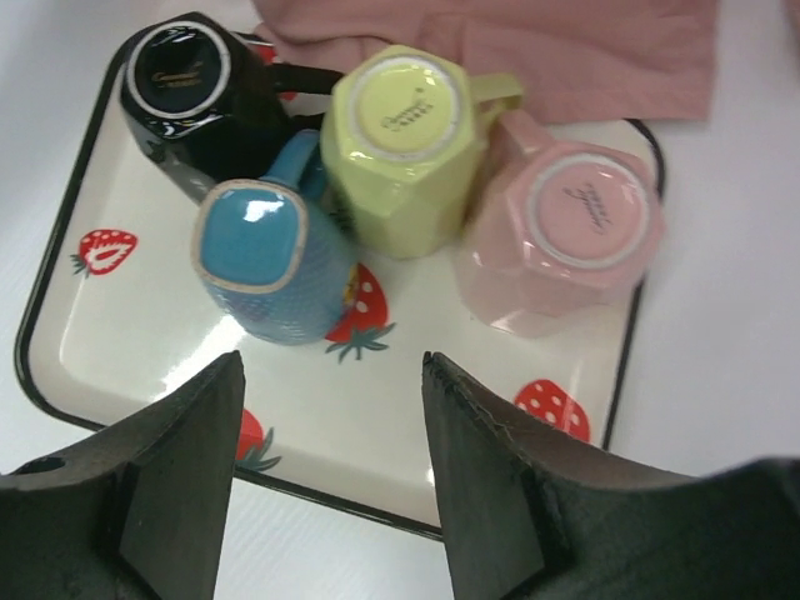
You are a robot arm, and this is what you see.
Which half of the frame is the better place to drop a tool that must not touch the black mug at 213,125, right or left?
right
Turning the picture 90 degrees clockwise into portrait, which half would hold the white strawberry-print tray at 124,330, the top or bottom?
top
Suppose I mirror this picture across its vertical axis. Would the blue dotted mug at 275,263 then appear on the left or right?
right
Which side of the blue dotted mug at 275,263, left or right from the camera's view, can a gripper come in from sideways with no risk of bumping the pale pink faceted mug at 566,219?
left
